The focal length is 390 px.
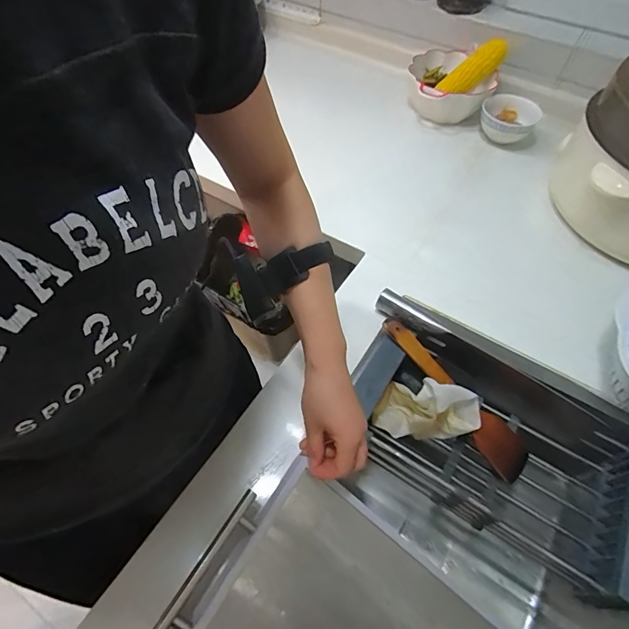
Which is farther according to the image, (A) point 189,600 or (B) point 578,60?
(B) point 578,60

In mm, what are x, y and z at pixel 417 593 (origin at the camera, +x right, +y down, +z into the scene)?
(145, 391, 553)

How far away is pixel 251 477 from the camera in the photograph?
47.4cm

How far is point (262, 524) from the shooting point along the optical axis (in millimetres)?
422

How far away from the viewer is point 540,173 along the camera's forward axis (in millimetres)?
718

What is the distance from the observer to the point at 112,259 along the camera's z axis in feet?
0.655

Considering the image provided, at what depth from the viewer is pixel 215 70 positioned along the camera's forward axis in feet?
0.749

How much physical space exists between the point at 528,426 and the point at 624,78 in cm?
50.9

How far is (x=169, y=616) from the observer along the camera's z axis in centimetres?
35.7

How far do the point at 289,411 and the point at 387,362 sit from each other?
0.150m

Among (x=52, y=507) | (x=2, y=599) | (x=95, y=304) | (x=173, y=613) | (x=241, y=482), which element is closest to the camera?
(x=95, y=304)

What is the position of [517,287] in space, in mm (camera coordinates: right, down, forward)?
(411, -54, 798)

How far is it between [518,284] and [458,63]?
0.476 metres

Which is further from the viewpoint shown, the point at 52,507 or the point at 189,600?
the point at 189,600

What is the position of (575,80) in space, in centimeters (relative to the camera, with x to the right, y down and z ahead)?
(52.0, -46.8, 78.6)

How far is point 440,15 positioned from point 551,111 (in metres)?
0.311

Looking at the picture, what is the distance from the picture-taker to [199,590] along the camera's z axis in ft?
1.230

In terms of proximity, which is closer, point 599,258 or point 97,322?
point 97,322

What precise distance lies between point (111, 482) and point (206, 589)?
0.149 m

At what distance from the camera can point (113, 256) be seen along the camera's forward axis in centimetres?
19.9

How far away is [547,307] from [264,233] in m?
0.626

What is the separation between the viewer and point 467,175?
845 mm

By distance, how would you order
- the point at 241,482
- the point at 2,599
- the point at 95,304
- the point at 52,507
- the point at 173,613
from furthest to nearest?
the point at 2,599 → the point at 241,482 → the point at 173,613 → the point at 52,507 → the point at 95,304
